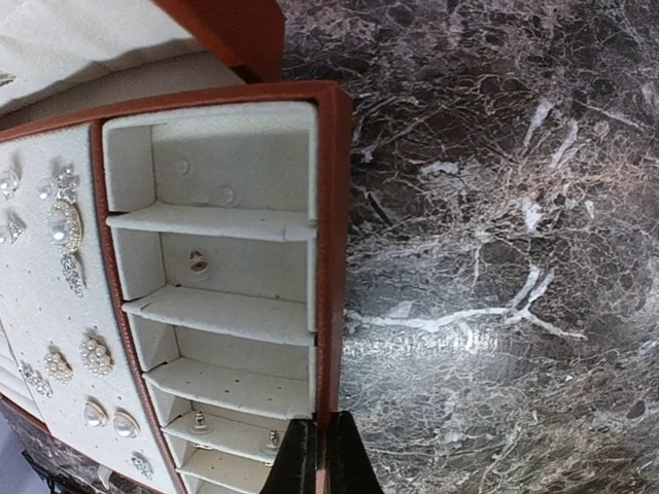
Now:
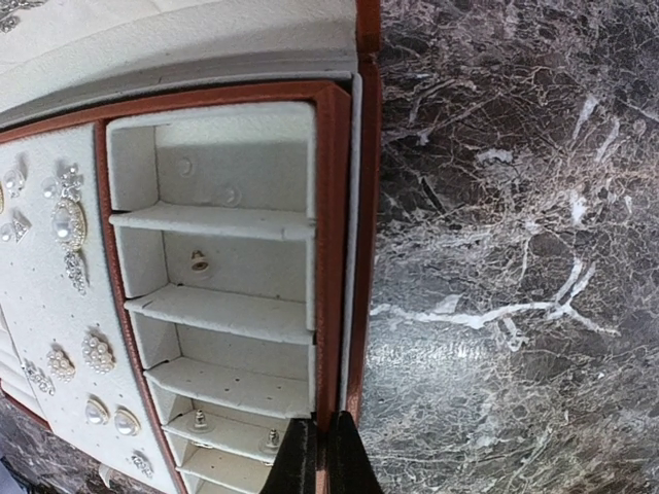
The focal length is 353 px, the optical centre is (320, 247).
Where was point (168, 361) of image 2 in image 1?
moved
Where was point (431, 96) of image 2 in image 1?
[374, 114]
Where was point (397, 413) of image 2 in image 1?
[365, 408]
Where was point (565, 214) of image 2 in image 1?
[518, 222]
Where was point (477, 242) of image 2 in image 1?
[426, 251]
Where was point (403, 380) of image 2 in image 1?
[366, 378]
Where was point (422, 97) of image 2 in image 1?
[365, 116]
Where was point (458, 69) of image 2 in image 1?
[400, 85]
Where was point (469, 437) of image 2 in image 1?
[436, 433]
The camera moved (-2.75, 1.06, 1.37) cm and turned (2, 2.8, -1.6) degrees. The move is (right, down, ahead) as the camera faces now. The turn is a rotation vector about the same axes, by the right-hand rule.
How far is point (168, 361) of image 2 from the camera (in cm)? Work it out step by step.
In image 1: it moved, so can't triangulate
Estimated depth ≈ 10.0 cm
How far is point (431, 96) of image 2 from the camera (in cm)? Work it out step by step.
In image 1: (374, 114)
Lens distortion: too large to triangulate
Estimated depth ≈ 12.7 cm
